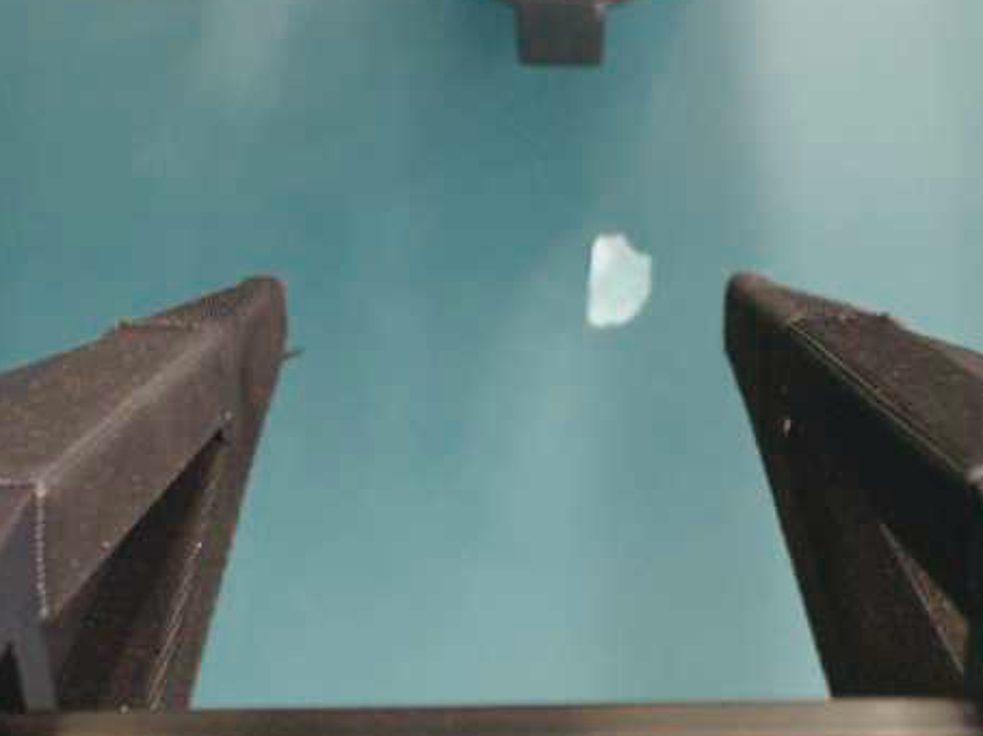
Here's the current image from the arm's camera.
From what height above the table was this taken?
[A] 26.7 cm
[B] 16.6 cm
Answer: A
